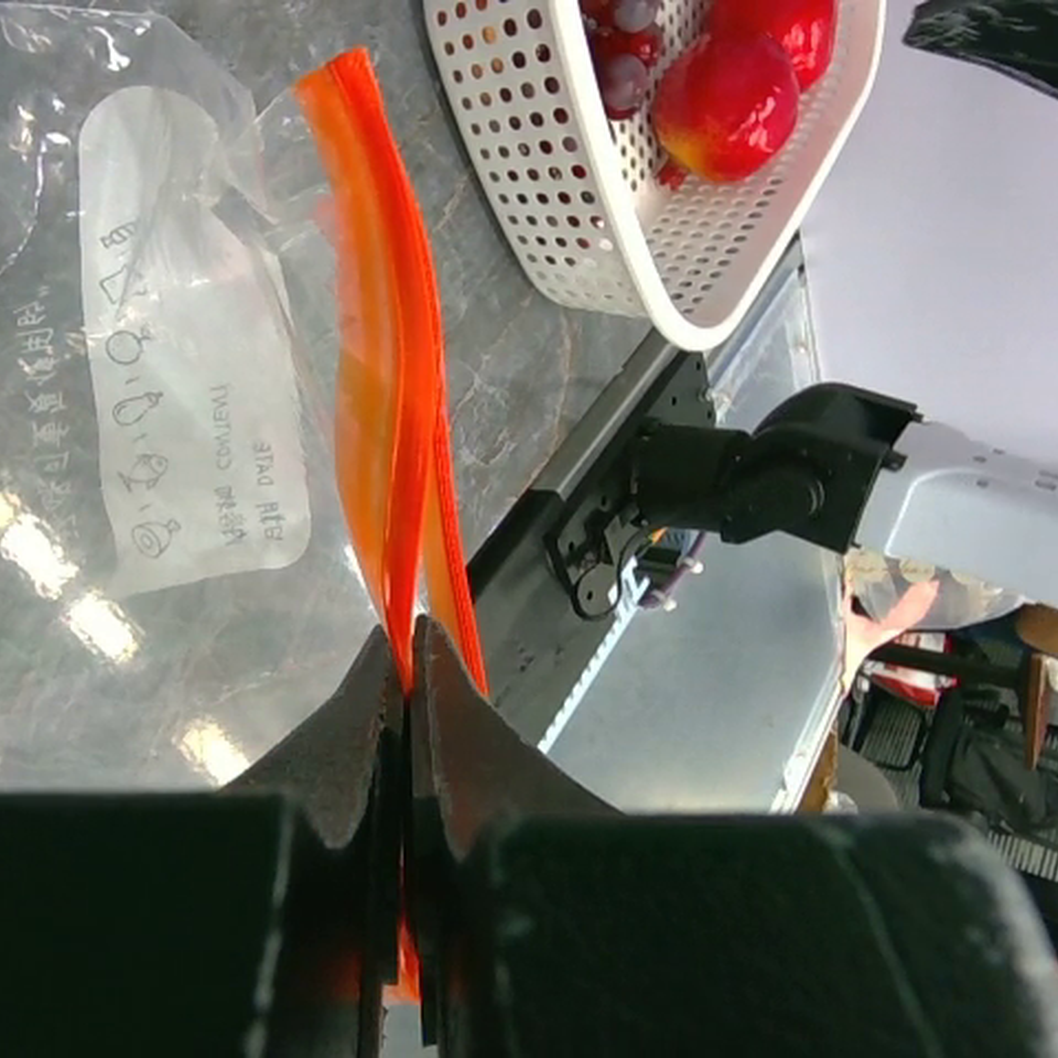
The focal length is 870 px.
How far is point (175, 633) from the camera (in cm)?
31.3
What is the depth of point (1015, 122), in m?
0.563
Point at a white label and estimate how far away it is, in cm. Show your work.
Location: (181, 303)
Edge pixels: (165, 92), (213, 576)
Span in the image = √((213 − 165)² + (576 − 92)²) = 486 px
Actual span ≈ 16.6 cm
Depth = focal length × actual span ÷ span in the image = 870 × 16.6 ÷ 486 = 29.7 cm
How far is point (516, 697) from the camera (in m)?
0.479
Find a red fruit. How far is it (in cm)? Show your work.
Location: (726, 98)
Edge pixels: (680, 57), (775, 152)
Span in the image = √((775 − 680)² + (152 − 57)²) = 134 px
Actual span ≈ 7.4 cm
Depth = focal length × actual span ÷ span in the image = 870 × 7.4 ÷ 134 = 48.0 cm
